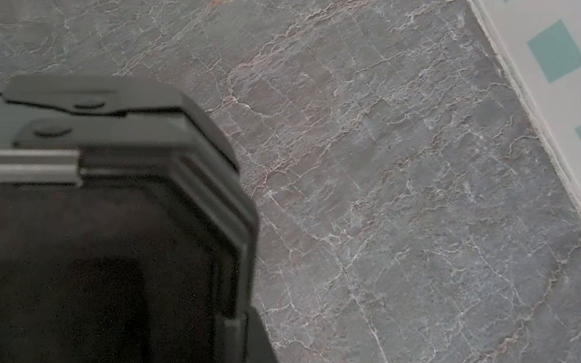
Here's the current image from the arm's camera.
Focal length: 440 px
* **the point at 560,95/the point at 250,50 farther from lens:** The point at 560,95.
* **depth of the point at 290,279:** 9.5 in.
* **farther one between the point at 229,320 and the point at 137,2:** The point at 137,2.
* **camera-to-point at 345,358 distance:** 9.5 in.
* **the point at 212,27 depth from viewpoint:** 10.2 in.
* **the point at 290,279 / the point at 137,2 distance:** 6.8 in.
